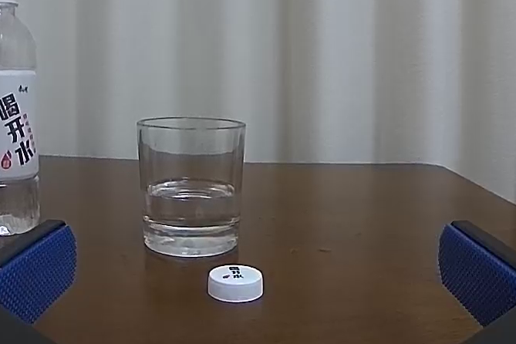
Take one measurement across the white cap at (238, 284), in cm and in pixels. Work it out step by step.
Actual span ≈ 2.9 cm
Edges: (207, 284), (263, 284)
Apparent span = 263 - 207 = 56 px
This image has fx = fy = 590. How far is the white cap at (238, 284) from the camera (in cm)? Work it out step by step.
Depth = focal length × actual span / apparent span = 590 × 2.9 / 56 = 30.6 cm
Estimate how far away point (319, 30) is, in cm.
73.4
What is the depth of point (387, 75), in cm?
74.4
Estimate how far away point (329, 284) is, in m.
0.31
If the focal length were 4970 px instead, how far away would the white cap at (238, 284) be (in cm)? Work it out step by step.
Depth = focal length × actual span / apparent span = 4970 × 2.9 / 56 = 257.4 cm
